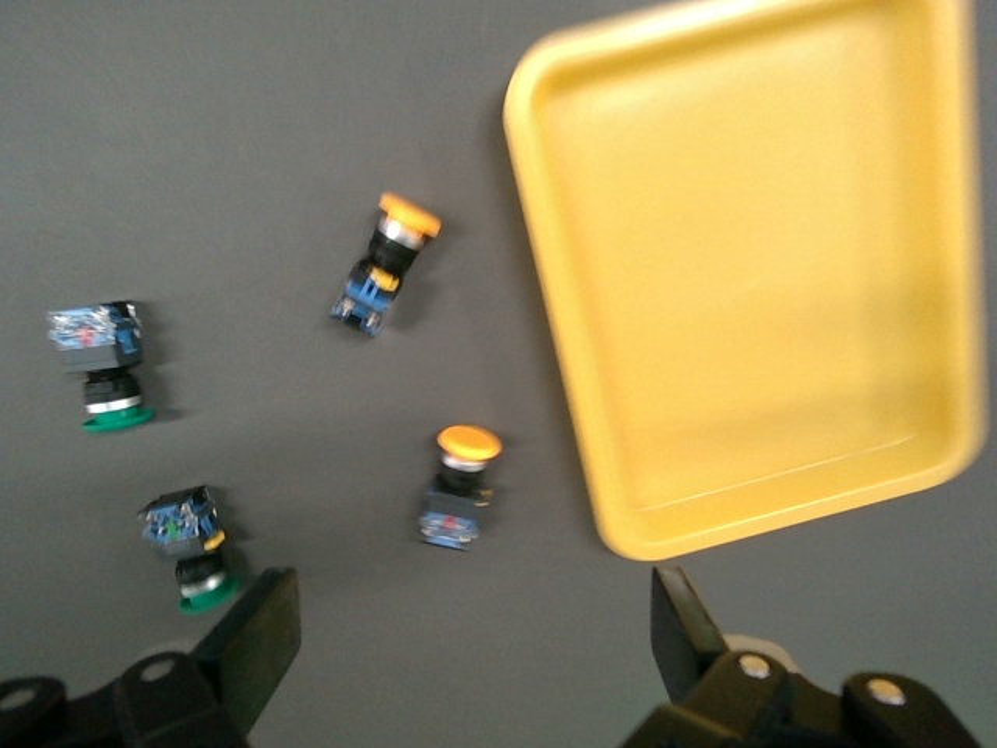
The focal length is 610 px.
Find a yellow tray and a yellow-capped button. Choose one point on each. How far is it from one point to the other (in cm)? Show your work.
Yellow tray: pixel (745, 175), depth: about 37.9 cm
Yellow-capped button: pixel (469, 443), depth: about 39.9 cm
Offset in the image plane: about 24.5 cm
Depth offset = 39.9 - 37.9 = 2.0 cm
Straight-line distance = sqrt(offset in the image plane^2 + depth offset^2) = sqrt(24.5^2 + 2.0^2) = 24.6 cm
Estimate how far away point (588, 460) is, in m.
0.40
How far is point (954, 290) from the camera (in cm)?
38.6
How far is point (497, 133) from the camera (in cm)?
36.5
